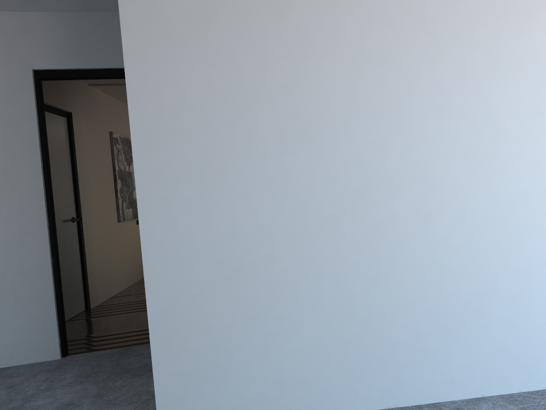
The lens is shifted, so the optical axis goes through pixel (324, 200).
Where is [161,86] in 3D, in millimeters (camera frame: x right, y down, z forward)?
(-738, -515, 2129)

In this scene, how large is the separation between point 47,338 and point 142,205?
6.46 feet

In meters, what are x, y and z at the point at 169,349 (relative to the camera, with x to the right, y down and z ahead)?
(-0.71, 0.69, 2.15)

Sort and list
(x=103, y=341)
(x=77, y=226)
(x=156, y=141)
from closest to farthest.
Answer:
(x=156, y=141) < (x=103, y=341) < (x=77, y=226)

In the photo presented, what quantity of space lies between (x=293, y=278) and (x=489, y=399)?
1106 millimetres

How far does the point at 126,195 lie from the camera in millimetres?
6315

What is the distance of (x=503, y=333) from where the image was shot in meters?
2.28

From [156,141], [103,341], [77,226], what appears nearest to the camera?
[156,141]

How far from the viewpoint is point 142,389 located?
107 inches

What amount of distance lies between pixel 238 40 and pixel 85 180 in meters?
3.75

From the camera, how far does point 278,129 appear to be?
2.17 m

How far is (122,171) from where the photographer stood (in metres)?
6.23

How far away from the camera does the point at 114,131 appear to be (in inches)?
243

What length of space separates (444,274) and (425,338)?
1.06 ft

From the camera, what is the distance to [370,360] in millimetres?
2230

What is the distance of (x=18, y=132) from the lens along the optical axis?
333 cm

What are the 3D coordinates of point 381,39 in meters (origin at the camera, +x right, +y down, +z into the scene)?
(0.27, -0.76, 2.21)

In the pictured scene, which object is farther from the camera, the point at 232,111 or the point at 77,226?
the point at 77,226

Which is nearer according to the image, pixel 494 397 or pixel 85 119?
pixel 494 397

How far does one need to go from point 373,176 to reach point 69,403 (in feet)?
6.89

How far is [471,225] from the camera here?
226cm

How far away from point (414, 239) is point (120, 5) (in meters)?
1.72

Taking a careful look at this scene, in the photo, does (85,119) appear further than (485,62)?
Yes
